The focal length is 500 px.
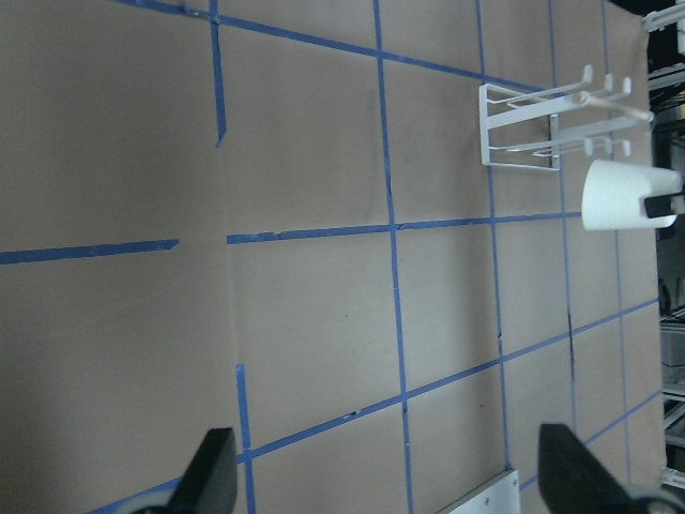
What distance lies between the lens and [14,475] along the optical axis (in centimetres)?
41.3

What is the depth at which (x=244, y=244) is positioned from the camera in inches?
21.73

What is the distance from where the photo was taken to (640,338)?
1206 millimetres

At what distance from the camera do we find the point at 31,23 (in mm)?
429

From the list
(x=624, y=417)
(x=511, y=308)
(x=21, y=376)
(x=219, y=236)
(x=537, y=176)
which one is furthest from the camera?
(x=624, y=417)

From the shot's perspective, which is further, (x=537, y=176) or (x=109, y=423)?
(x=537, y=176)

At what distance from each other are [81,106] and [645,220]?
0.571 meters

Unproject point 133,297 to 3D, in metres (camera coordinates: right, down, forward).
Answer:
(-0.204, 0.037, 0.476)

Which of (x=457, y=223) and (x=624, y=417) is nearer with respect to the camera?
(x=457, y=223)

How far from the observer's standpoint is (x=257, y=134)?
56.5 centimetres

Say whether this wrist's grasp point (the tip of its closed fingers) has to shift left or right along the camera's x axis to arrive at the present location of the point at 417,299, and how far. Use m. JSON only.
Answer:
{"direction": "right", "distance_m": 0.093}

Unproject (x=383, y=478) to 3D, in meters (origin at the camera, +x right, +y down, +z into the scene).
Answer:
(0.052, 0.297, 0.673)

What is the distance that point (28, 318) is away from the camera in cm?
42.2

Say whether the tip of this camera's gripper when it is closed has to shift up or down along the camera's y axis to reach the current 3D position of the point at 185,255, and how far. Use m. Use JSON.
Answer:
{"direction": "up", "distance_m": 0.061}

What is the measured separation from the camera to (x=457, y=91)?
790 mm

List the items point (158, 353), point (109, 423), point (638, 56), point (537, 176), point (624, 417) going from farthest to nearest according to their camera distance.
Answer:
point (638, 56) > point (624, 417) > point (537, 176) > point (158, 353) > point (109, 423)

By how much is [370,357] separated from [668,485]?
44.00 inches

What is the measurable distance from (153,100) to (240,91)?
9.9 cm

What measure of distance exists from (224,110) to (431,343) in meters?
0.436

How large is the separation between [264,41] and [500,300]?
1.829 ft

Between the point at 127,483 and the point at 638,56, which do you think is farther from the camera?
the point at 638,56

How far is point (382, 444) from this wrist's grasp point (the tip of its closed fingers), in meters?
0.552

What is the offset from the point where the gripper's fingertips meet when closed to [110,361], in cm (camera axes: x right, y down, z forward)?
(-23.1, 3.8, 30.2)

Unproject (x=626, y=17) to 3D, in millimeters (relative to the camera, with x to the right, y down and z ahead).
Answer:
(679, -583, 1193)

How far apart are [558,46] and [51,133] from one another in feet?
3.061

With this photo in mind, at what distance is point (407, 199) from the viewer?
2.343ft

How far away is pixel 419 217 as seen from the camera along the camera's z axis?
72.9cm
